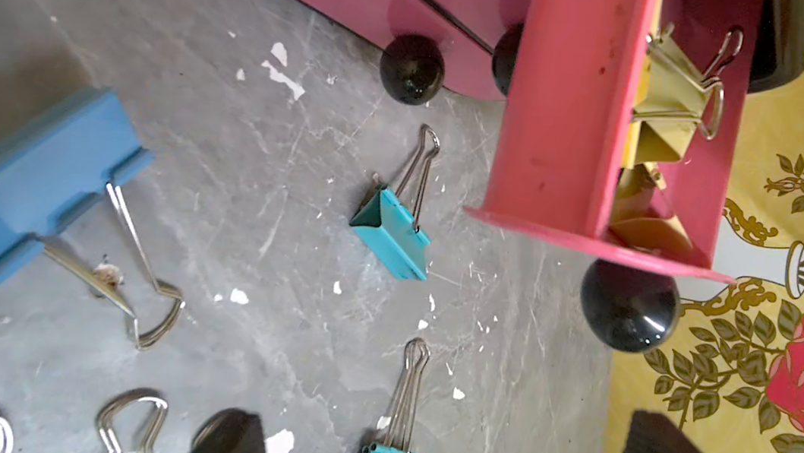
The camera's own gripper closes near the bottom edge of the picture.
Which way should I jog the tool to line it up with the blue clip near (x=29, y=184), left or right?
The answer is left.
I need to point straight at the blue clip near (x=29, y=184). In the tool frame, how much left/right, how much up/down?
Move the gripper 0.107 meters to the left and 0.021 meters up.
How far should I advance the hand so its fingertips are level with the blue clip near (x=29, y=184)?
0.053 meters more.
